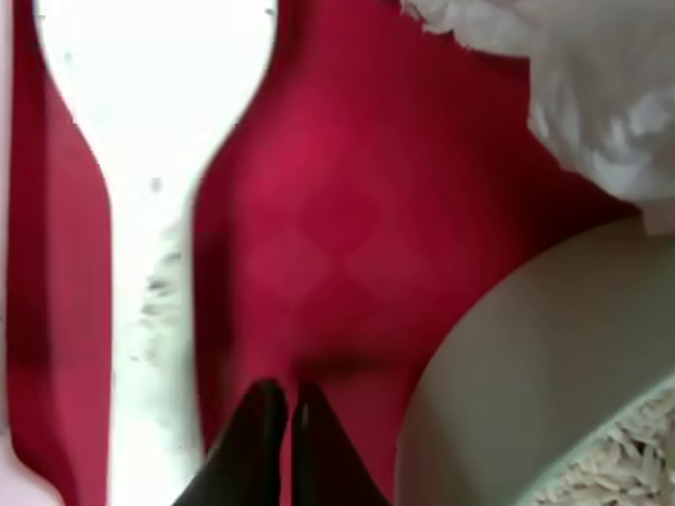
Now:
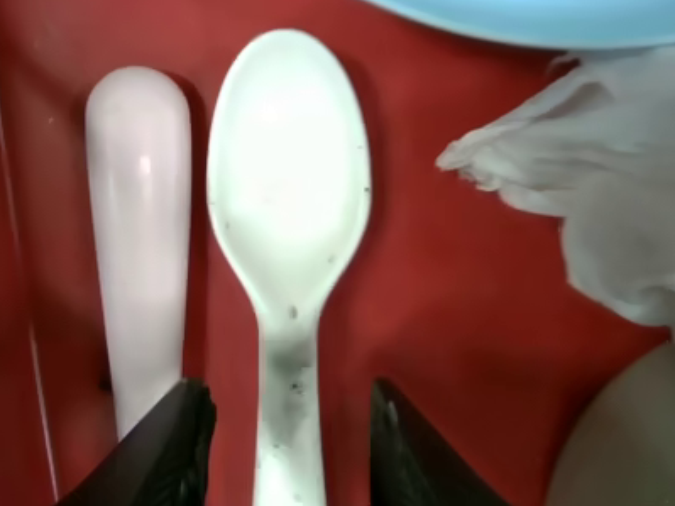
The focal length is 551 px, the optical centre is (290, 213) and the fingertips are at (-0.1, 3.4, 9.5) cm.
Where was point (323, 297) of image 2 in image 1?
[202, 166]
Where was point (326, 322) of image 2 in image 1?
[205, 204]
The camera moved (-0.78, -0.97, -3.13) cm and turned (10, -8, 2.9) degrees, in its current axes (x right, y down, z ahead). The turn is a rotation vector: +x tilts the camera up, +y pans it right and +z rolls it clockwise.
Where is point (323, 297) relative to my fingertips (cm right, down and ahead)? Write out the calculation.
Match in image 1: (202, 166)
Lens distortion: small
With the camera's turn undone = (202, 166) rotated by (-10, 8, -2.9) degrees = (280, 265)
Shift in x = 280 - 323 = -43 px
Pixels from centre = 280 - 290 = -10 px
Depth = (focal length · move right - pixels from centre · move ahead) / shift = (551 · (-0.78) - (-10) · (-3.13)) / (-43) = (-429.78 - 31.3) / (-43) = -461.08 / (-43) = 10.7 cm
Right of the camera = (x - centre x) · depth / focal length = (323 - 290) · 10.7 / 551 = 0.6 cm
Down from the camera = (y - centre y) · depth / focal length = (297 - 213) · 10.7 / 551 = 1.6 cm
Offset = (right, down, depth) - fingertips = (0.6, 1.6, 10.7) - (-0.1, 3.4, 9.5) = (0.7, -1.8, 1.2) cm
Between the fingers? no
